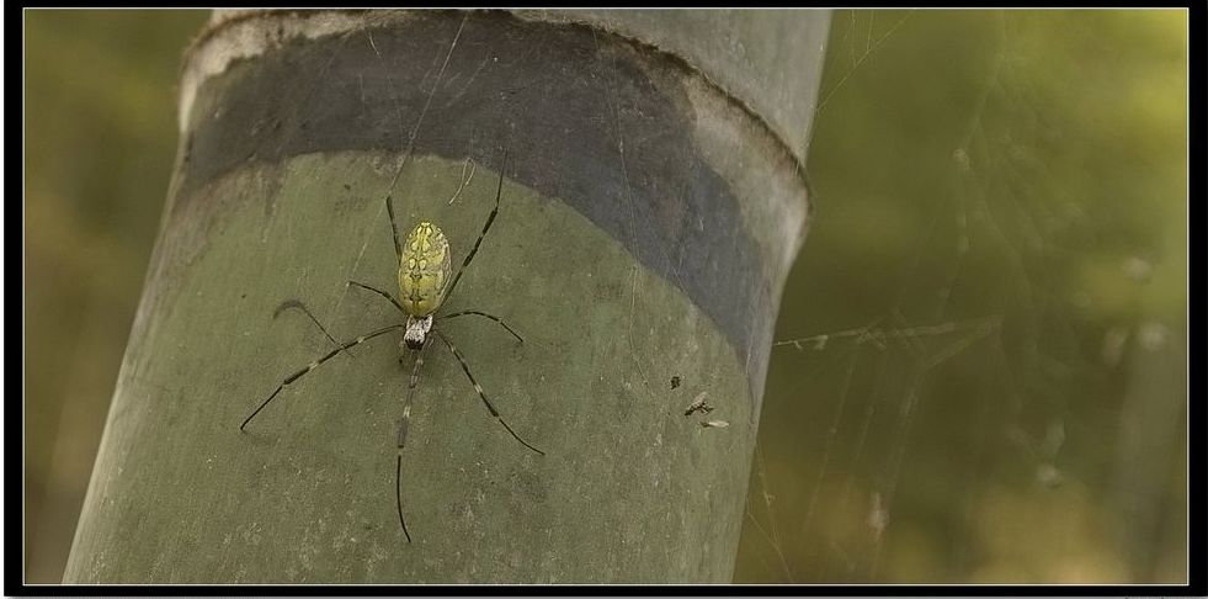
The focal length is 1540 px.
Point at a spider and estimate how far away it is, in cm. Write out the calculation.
Position in the image: (416, 318)
Edges: (409, 540), (505, 152)
Span in pixels = √((505 - 409)² + (540 - 152)²) = 400 px
Real span ≈ 7.2 cm
Depth = focal length · real span / span in pixels = 1540 · 7.2 / 400 = 27.7 cm
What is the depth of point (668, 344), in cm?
26.2
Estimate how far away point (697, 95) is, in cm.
27.7
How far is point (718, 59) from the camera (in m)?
0.281
